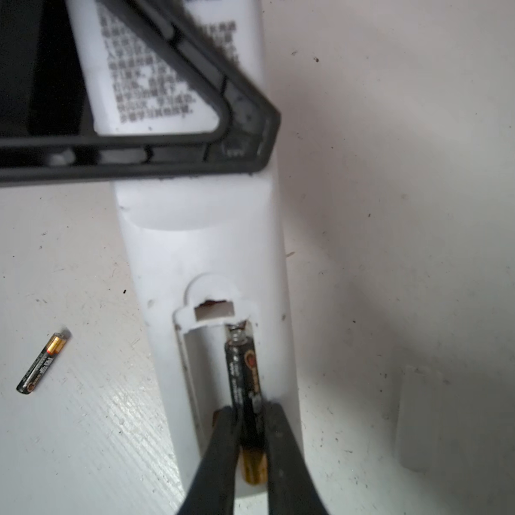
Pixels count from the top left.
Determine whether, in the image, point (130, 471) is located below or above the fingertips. Below.
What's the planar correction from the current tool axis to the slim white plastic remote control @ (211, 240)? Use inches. Left: 0.4 in; up: 2.1 in.
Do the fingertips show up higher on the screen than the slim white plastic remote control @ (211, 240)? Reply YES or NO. NO.
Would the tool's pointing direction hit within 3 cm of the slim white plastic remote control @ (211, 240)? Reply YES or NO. NO.
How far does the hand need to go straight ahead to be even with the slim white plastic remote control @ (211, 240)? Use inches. 0.5 in.
